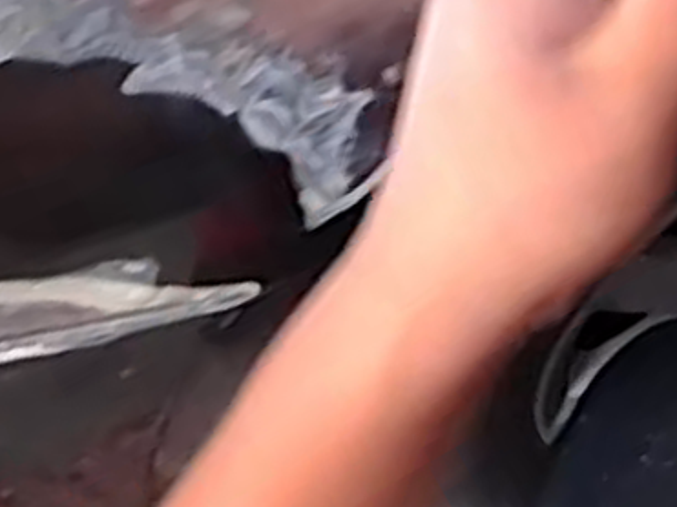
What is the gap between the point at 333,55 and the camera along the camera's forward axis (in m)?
0.362

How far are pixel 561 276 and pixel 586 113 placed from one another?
4.1cm

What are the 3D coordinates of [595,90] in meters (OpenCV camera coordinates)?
(0.055, -0.035, 0.257)

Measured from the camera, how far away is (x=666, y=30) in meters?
0.253

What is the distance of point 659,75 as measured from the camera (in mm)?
255

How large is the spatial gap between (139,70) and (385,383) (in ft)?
0.412

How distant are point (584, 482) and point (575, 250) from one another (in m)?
0.379

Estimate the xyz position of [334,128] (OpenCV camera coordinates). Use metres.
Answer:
(0.000, -0.038, 0.382)

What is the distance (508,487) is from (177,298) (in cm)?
39.7

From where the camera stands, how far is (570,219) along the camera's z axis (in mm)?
267

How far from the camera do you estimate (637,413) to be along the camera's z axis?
62.3 centimetres

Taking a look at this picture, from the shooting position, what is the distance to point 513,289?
0.918 ft

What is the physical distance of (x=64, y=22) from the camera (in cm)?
34.5

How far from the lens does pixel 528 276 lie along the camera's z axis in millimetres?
276

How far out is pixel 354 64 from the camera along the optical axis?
365mm

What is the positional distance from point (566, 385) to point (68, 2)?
45.6 cm

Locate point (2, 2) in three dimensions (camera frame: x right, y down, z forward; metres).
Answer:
(-0.084, -0.065, 0.339)
